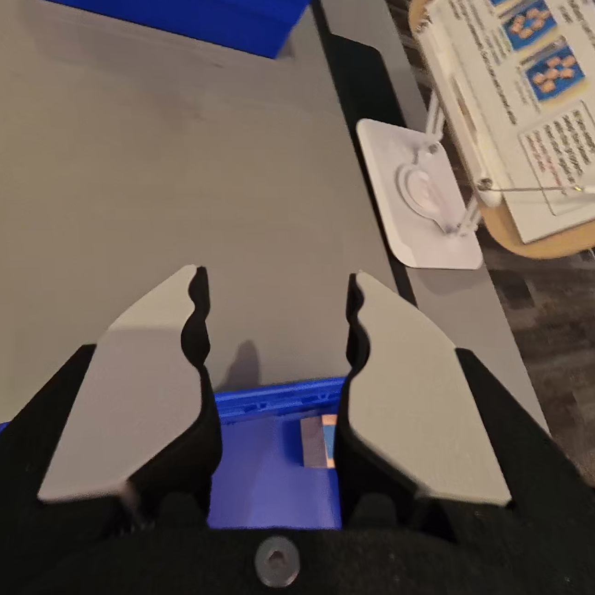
> Estimate the real-world distance between pixel (x=260, y=126) and pixel (x=290, y=592).
459 mm.
> Is the camera closer to pixel (x=484, y=53) than to pixel (x=498, y=281)? (Y/N)
Y.
> Estimate the distance between the camera and pixel (x=341, y=100).
525 mm.
> Pixel (x=260, y=126) and pixel (x=290, y=592): which is further from the camera?
Pixel (x=260, y=126).
> is pixel (x=192, y=233) closer than 500 mm to the camera
(Y/N)
Y.
